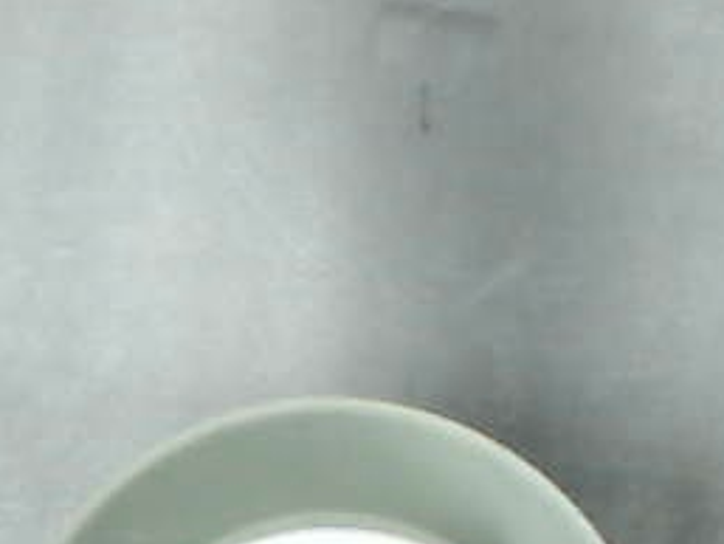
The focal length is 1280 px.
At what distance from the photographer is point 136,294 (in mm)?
387

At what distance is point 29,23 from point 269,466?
0.314 metres

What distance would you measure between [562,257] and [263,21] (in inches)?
4.64

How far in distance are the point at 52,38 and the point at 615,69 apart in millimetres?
174

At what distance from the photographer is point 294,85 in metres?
0.398

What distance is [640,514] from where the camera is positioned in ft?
1.224

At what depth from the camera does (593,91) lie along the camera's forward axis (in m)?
0.396

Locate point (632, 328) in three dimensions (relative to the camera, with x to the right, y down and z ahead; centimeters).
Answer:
(8.1, 1.7, 38.3)

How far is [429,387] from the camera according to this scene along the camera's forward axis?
1.248 ft

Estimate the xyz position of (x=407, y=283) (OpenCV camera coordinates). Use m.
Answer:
(0.014, 0.003, 0.386)

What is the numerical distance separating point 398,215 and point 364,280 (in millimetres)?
22

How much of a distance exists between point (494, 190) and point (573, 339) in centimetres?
5.1

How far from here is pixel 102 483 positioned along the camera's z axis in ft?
1.236

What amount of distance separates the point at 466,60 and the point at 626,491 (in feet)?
0.458

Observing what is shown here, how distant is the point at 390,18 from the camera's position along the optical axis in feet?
1.317

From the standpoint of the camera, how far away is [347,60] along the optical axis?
399mm

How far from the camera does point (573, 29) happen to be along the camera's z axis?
400 mm

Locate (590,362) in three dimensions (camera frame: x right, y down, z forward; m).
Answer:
(0.068, 0.027, 0.381)
